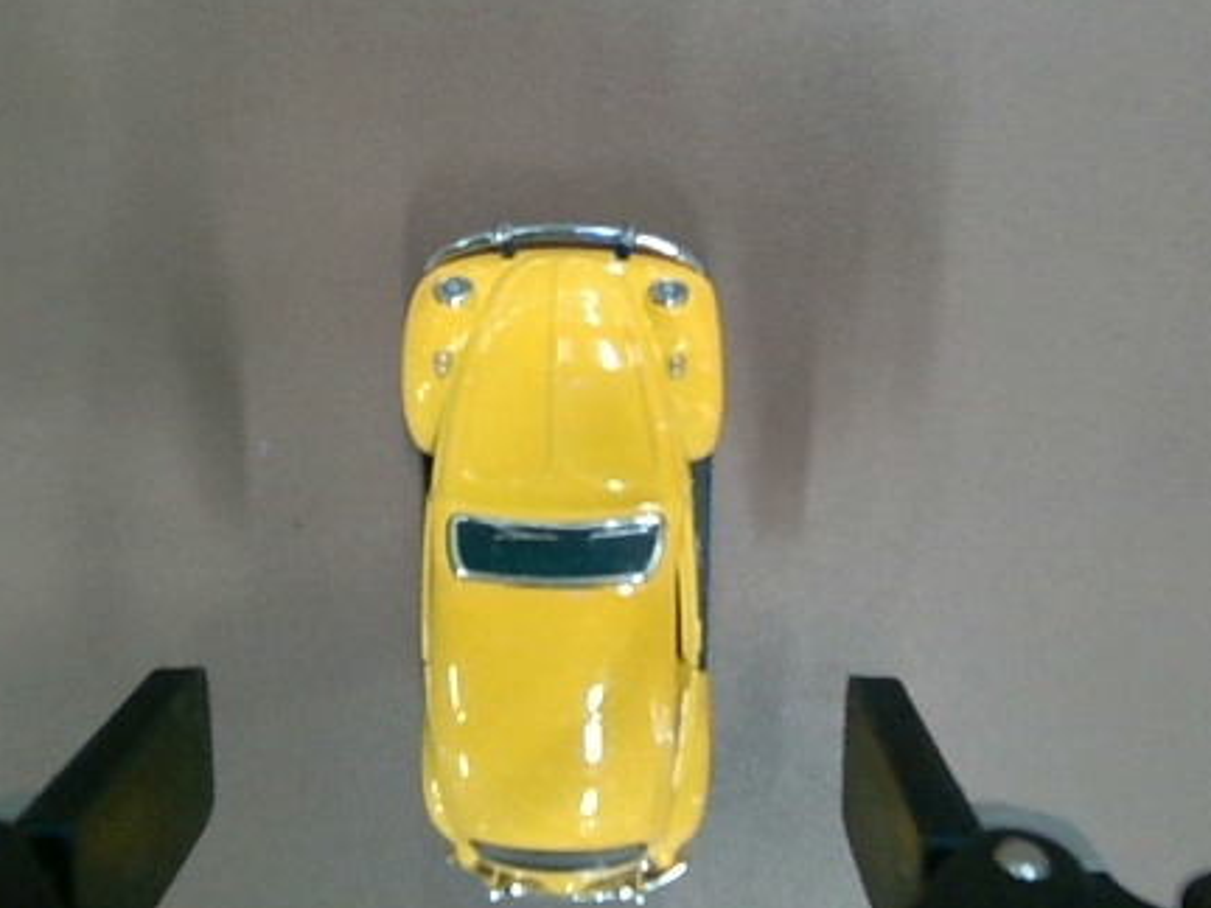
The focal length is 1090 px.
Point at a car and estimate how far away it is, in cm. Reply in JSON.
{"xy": [564, 578], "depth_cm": 14.3}
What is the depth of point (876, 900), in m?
0.129
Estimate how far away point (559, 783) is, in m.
0.148
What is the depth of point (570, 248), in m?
0.162
